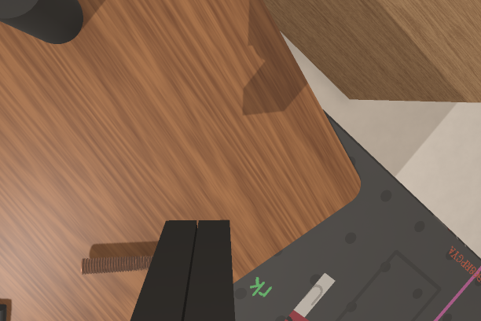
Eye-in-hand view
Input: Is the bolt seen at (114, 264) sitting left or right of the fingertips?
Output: left
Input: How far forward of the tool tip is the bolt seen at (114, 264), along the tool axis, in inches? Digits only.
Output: 2.6
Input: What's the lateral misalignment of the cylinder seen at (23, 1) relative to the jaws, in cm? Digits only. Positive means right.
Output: -6.6
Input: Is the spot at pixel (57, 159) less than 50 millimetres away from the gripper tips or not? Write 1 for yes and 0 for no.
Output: 0
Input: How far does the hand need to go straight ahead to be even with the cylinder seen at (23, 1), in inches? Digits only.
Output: 0.8
